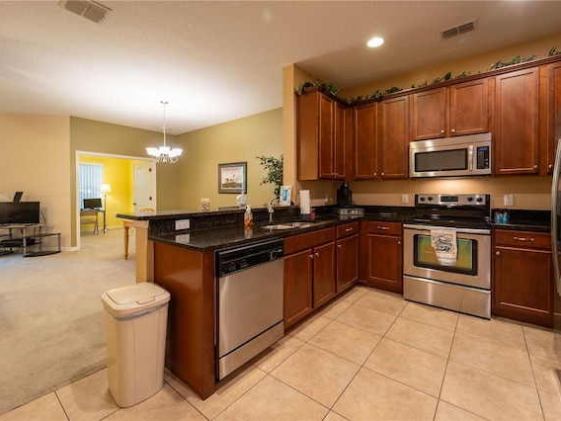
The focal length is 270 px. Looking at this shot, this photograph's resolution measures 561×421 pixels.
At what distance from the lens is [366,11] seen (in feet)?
7.98

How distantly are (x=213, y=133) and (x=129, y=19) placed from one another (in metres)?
4.13

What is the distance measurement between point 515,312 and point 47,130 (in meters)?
8.37

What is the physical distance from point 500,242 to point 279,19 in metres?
3.07

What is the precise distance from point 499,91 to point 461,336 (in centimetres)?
253

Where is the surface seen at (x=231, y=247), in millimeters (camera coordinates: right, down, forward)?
(-325, 246, 1768)

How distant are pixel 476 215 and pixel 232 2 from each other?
3.38 m

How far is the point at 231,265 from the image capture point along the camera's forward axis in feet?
5.70

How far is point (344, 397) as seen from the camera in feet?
5.43

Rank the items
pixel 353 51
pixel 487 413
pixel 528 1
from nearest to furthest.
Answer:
1. pixel 487 413
2. pixel 528 1
3. pixel 353 51

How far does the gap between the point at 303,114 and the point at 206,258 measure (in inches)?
97.4

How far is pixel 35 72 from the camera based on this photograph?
3.74 metres

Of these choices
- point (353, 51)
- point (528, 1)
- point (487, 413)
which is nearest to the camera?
point (487, 413)

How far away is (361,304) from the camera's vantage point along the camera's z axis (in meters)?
3.00

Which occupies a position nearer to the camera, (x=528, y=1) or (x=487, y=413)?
(x=487, y=413)

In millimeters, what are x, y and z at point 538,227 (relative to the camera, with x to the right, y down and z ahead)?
(2367, 157, 2411)

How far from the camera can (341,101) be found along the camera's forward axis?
3680 millimetres

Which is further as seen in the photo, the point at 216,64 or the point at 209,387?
the point at 216,64

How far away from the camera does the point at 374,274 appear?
3384mm

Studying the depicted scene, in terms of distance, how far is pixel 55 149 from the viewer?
5.75 metres

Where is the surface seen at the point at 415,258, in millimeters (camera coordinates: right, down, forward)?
(1551, 549, 3037)

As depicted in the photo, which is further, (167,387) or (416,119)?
(416,119)

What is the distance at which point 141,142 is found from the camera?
7008 millimetres
